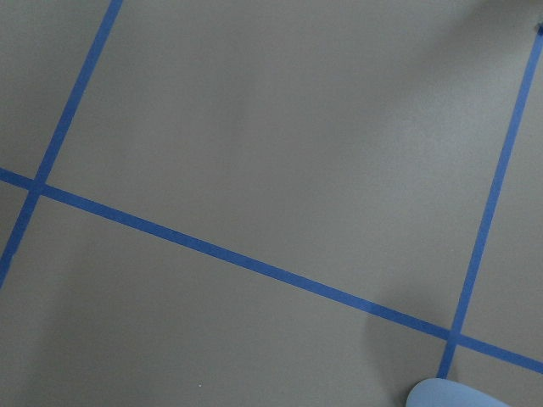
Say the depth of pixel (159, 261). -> 34.7 cm
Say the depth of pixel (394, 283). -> 36.6 cm
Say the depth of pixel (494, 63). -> 39.2 cm
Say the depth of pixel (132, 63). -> 35.6 cm
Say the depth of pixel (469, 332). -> 37.0 cm
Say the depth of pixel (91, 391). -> 33.4 cm
